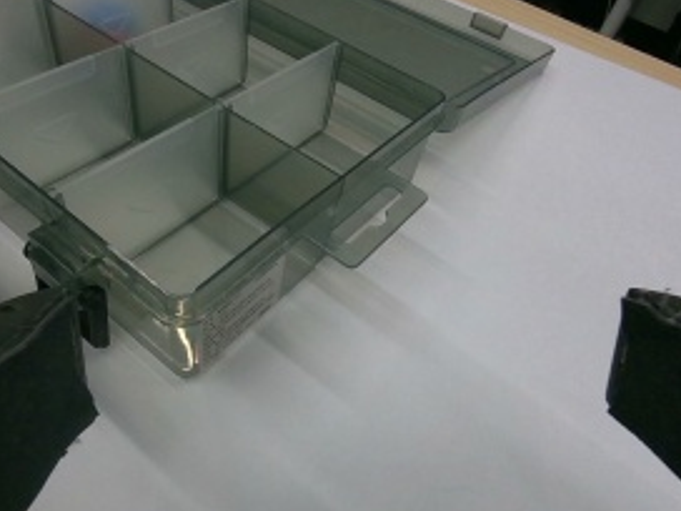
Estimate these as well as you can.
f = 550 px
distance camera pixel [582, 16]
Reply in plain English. Seen from the camera, pixel [582, 16] lies at a depth of 1.781 meters.
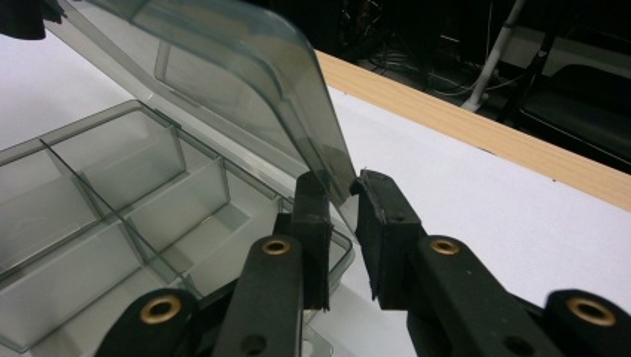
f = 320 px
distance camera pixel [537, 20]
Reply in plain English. Seen from the camera, pixel [537, 20] lies at a depth of 1.208 meters.
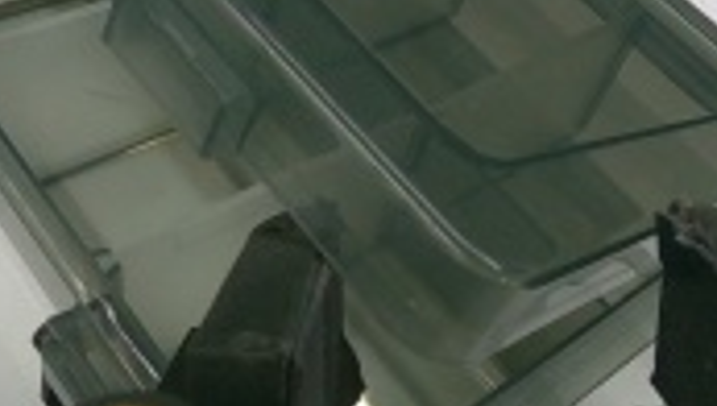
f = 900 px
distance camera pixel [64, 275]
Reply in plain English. Seen from the camera, pixel [64, 275] lies at a depth of 0.143 meters.
